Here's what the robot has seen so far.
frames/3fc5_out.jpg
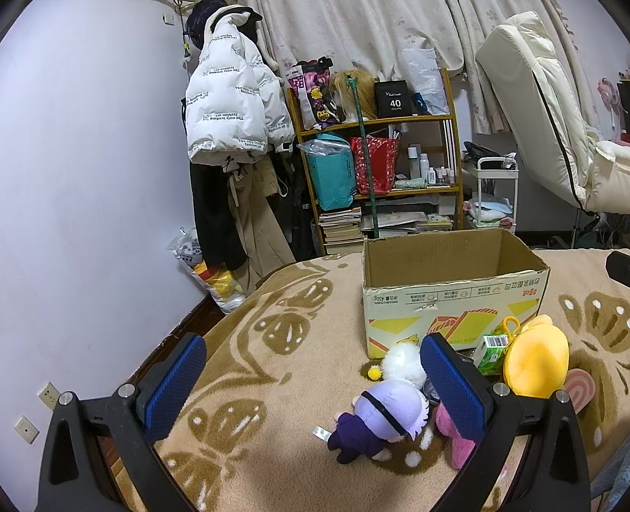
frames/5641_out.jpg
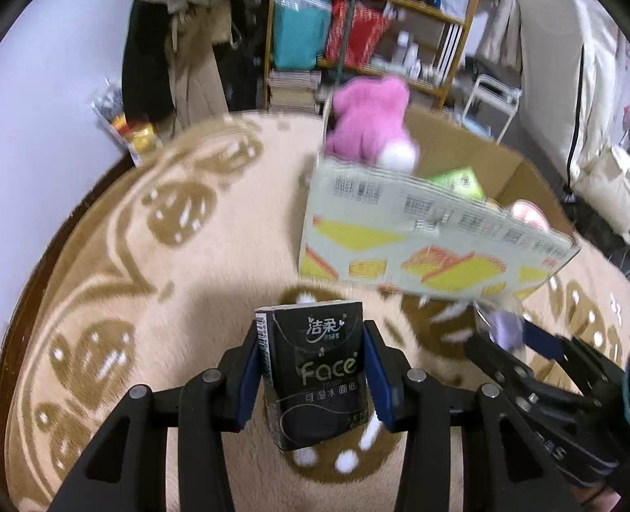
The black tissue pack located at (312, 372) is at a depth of 9.6 centimeters.
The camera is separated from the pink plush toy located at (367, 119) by 13.1 centimeters.
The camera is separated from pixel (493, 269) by 16.7 centimeters.
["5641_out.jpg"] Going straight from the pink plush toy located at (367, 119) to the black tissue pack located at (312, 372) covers 13.4 centimeters.
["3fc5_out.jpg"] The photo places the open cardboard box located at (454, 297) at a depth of 24.7 centimeters.
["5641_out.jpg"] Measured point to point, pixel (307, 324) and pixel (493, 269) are 16.1 centimeters apart.
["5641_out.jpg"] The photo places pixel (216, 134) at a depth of 36.0 centimeters.
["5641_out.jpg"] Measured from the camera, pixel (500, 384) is 10.2 centimeters away.
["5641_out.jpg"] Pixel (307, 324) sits 9.8 centimeters from the camera.
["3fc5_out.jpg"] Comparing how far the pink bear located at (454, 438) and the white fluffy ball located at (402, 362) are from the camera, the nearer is the pink bear.
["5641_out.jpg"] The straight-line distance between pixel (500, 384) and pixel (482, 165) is 24.1 centimeters.
